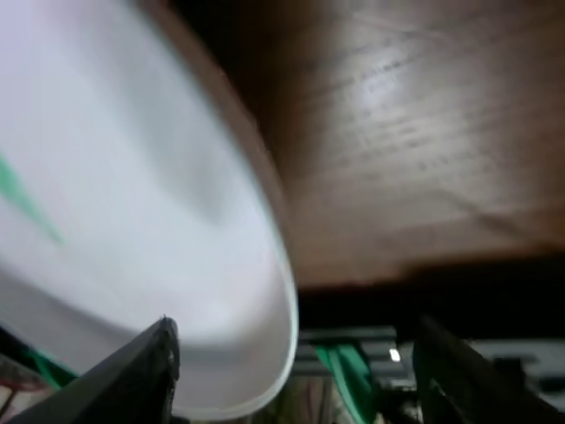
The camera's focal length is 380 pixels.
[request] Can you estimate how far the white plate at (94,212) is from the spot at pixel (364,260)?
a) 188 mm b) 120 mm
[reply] b
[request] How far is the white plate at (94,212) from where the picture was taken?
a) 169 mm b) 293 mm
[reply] a
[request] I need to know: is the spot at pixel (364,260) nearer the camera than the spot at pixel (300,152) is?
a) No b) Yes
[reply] a
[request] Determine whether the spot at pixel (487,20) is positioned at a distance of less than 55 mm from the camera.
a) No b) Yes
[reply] a
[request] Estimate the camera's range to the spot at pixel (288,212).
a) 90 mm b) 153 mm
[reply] b
